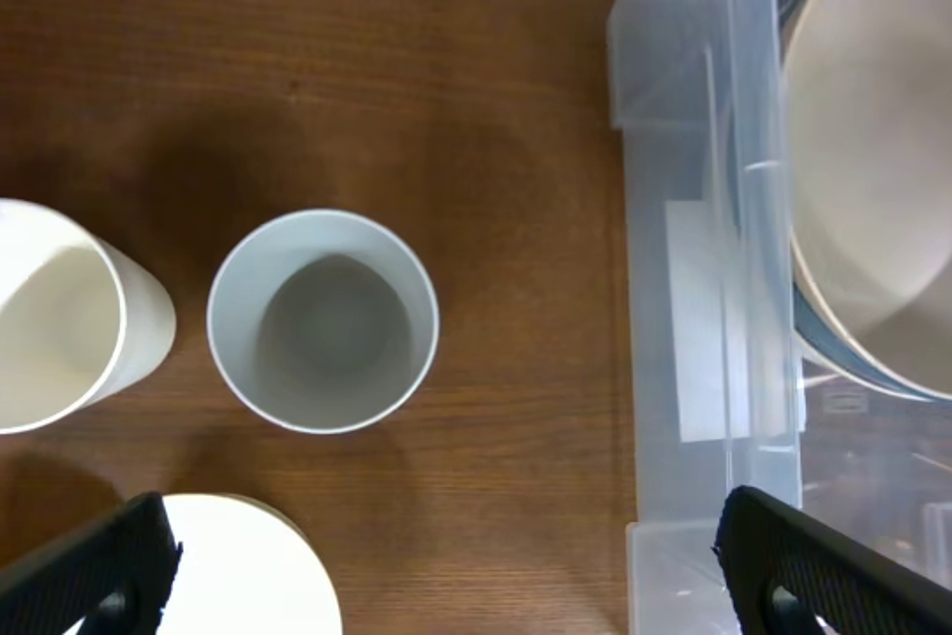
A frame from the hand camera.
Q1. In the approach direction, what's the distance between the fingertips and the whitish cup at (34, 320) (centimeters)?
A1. approximately 14.7 cm

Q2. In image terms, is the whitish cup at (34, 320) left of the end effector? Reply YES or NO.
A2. YES

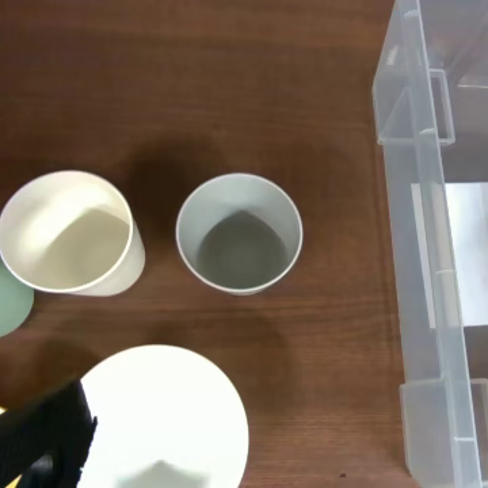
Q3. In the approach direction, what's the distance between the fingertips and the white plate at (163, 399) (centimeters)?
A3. approximately 15.9 cm

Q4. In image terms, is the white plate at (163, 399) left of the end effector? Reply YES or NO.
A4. YES

